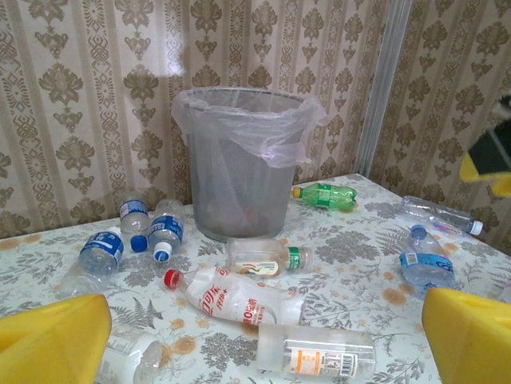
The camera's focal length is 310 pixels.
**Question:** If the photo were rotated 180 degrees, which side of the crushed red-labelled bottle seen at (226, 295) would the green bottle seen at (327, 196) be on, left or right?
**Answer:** Left

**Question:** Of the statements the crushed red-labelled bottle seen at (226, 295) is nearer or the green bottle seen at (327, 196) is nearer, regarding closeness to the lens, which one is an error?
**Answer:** The green bottle is nearer

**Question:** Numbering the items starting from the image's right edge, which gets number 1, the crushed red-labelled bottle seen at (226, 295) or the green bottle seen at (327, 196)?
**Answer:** The green bottle

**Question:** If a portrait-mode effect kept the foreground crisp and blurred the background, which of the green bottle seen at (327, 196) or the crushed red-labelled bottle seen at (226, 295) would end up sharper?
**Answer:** The crushed red-labelled bottle

